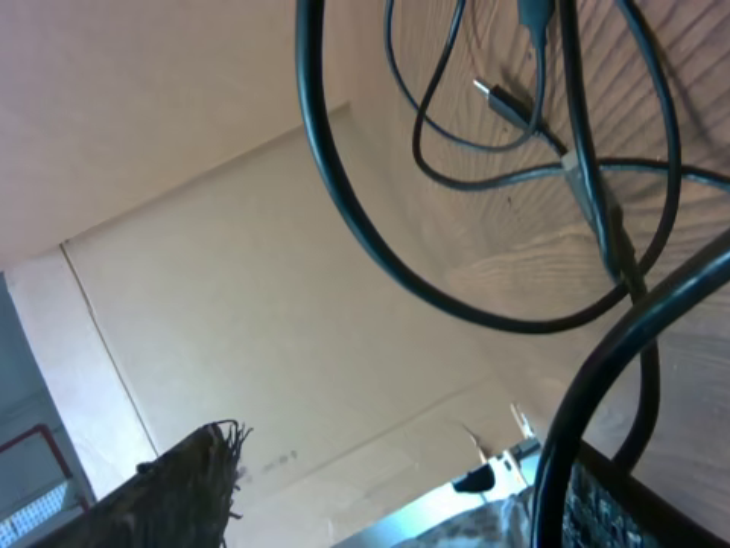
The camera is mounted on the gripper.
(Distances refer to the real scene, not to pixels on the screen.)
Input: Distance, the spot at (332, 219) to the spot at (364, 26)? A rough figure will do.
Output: 53 cm
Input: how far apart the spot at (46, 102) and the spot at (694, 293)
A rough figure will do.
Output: 67 cm
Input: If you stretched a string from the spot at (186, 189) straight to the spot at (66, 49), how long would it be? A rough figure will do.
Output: 53 cm
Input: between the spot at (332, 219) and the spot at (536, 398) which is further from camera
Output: the spot at (332, 219)
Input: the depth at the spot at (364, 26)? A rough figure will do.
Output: 53 cm
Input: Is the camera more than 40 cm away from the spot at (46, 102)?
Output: yes
